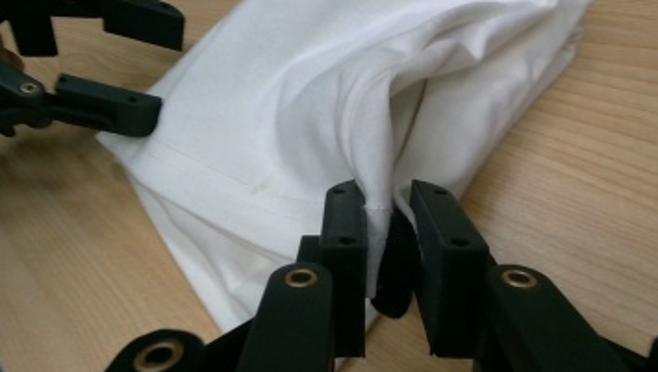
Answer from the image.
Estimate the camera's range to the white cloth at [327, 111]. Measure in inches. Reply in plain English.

The z-distance from the camera to the white cloth at [327, 111] is 4.8 in.

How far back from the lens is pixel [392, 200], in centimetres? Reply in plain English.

The z-distance from the camera to pixel [392, 200] is 9.6 cm.

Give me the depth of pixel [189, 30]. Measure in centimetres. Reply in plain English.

Pixel [189, 30] lies at roughly 29.0 cm from the camera.

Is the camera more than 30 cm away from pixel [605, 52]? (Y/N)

N

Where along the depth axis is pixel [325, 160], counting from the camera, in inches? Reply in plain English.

The range from the camera to pixel [325, 160] is 4.9 in.

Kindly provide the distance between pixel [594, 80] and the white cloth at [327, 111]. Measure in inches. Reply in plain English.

A string stretched from pixel [594, 80] to the white cloth at [327, 111] would measure 4.3 in.

